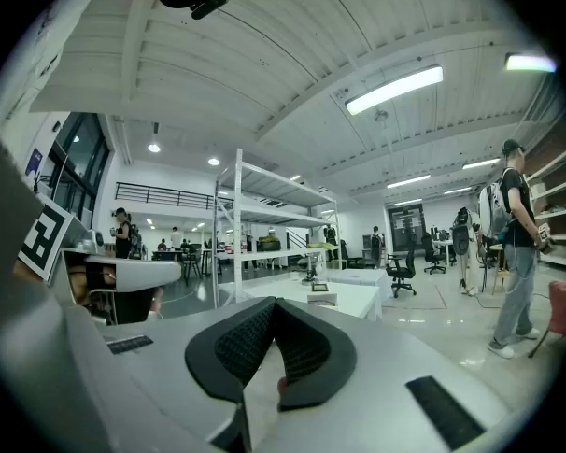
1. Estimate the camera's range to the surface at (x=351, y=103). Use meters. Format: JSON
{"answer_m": 1.134}
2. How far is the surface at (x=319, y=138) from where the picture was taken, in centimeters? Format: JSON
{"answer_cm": 220.3}
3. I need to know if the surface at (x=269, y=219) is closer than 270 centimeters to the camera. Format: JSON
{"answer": true}
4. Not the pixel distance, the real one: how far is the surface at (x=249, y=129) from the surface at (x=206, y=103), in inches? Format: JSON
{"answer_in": 29.6}
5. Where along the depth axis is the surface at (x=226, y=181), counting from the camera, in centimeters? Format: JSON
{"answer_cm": 150.8}
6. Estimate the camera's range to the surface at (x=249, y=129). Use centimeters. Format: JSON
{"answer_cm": 191.0}
